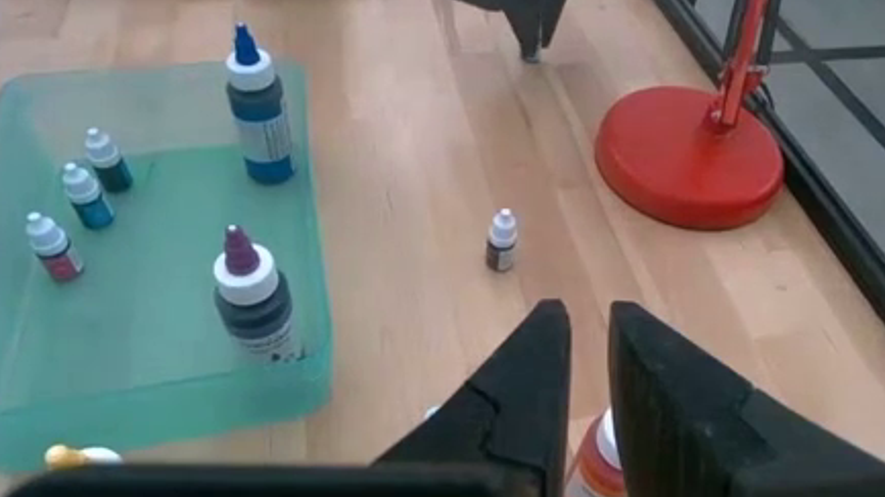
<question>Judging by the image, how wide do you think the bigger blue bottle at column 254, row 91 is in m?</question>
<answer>0.033 m.</answer>
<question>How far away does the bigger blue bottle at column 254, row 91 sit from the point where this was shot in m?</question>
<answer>0.418 m.</answer>
